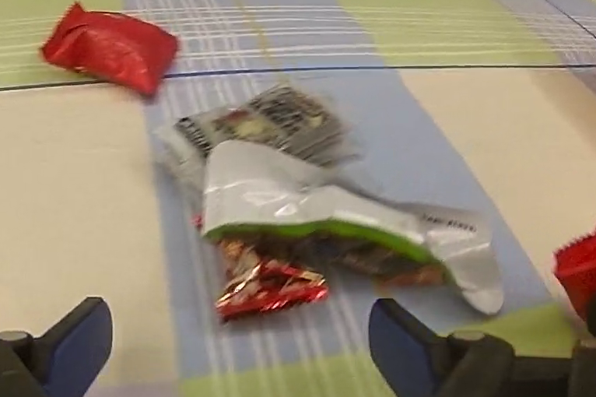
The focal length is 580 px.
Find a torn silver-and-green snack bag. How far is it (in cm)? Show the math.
Location: (257, 189)
Endpoints: (204, 183), (496, 263)
Span in the image = √((496 − 204)² + (263 − 183)²) = 303 px
Actual span ≈ 10.9 cm
Depth = focal length × actual span ÷ span in the image = 580 × 10.9 ÷ 303 = 20.9 cm
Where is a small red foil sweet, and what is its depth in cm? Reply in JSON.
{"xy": [118, 48], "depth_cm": 28.0}
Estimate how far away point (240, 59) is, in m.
0.32
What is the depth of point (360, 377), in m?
0.17
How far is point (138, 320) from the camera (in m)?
0.19
